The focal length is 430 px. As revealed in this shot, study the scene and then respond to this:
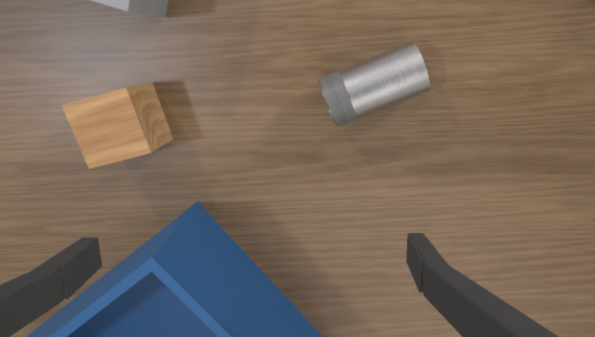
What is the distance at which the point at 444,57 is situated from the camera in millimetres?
221

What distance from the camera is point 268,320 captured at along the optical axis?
0.230m

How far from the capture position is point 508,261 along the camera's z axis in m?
0.250

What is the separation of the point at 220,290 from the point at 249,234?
4.9 centimetres

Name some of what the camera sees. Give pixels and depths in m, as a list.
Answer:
- battery (375, 83): 0.202 m
- block (118, 124): 0.209 m

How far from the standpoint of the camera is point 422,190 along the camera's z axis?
24.1 cm

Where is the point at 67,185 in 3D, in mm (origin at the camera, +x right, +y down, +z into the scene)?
(-128, 10, 253)

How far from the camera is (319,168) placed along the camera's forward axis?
242 mm

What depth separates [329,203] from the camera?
24.7 cm

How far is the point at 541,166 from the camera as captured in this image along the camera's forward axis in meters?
0.233

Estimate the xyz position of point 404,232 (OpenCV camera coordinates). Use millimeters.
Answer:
(63, 38, 249)

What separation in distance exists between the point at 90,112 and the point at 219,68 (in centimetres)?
6.5

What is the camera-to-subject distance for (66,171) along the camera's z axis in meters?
0.251

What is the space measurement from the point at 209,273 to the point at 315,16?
13.9cm
